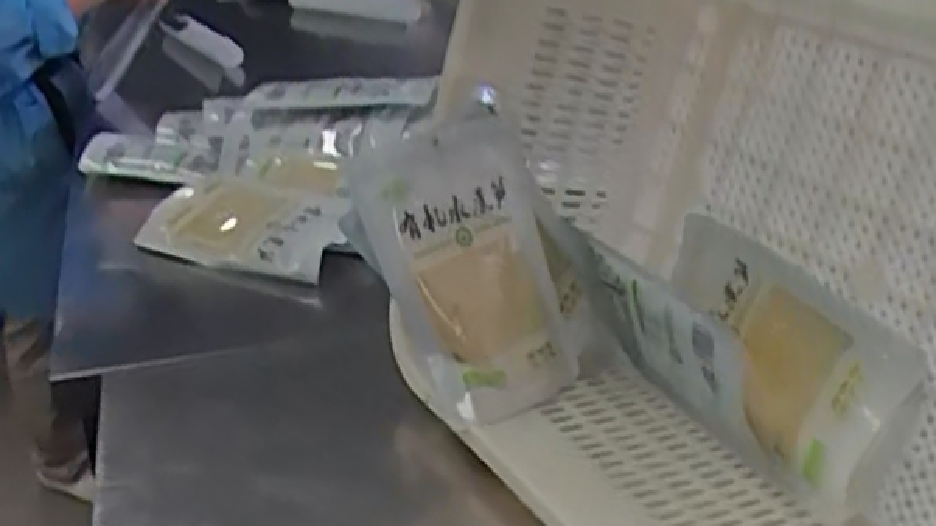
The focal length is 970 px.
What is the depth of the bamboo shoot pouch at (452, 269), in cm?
86.5
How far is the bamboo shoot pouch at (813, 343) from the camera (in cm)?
83.6
